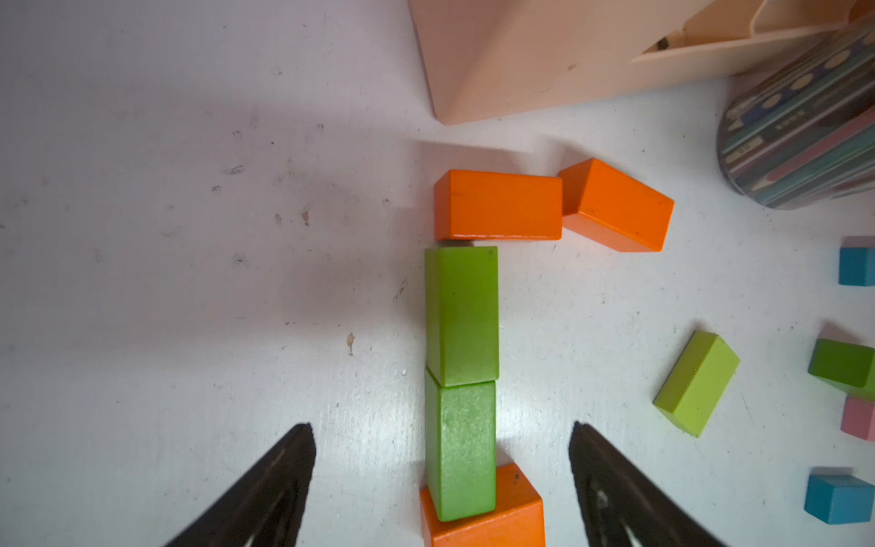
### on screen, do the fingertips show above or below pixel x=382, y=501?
The fingertips appear above pixel x=382, y=501 in the frame.

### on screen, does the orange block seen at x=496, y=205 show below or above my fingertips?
In the picture, the orange block seen at x=496, y=205 is above the fingertips.

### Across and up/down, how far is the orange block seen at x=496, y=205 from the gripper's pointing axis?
The sideways and vertical offset from the gripper's axis to the orange block seen at x=496, y=205 is 0.027 meters to the right and 0.048 meters up.

